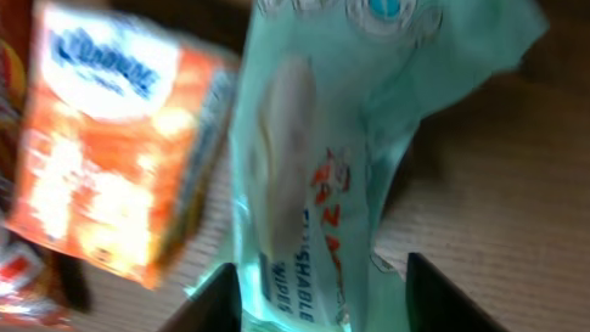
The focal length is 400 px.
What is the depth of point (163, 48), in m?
0.101
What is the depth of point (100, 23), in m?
0.101
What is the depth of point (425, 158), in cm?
12.6
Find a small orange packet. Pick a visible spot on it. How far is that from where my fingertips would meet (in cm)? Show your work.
Where the fingertips would meet: at (311, 294), depth: about 9.5 cm
Small orange packet: at (134, 85), depth: about 10.2 cm
Ahead = object depth - fingertip depth = 10.2 - 9.5 = 0.7 cm
Right of the fingertips: about -4.6 cm
Down from the fingertips: about -5.1 cm
Straight-line distance = sqrt(ahead^2 + right^2 + down^2) = sqrt(0.7^2 + (-4.6)^2 + (-5.1)^2) = 6.9 cm
